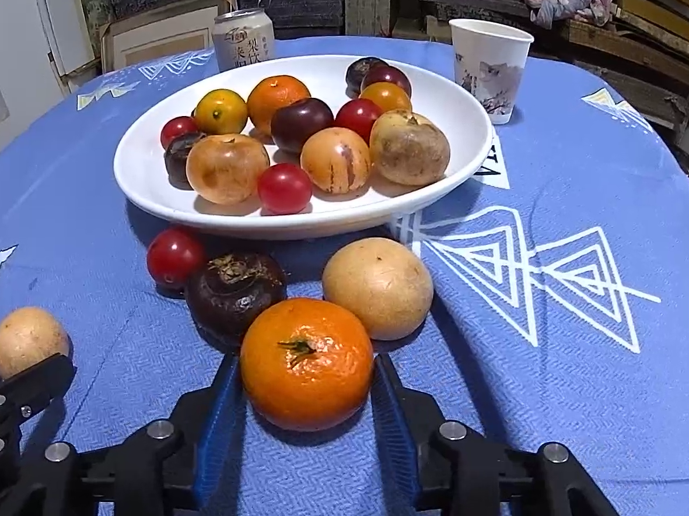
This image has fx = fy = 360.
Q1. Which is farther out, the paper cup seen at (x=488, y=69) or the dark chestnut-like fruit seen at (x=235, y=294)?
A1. paper cup

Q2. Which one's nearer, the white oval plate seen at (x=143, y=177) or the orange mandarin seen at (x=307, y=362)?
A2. orange mandarin

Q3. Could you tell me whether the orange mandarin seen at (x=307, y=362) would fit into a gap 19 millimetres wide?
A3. No

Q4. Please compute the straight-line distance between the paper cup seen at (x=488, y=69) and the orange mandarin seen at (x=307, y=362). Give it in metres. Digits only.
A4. 0.262

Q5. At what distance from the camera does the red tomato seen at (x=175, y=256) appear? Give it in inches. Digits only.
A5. 6.0

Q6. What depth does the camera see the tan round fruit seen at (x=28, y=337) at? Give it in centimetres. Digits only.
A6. 12.5

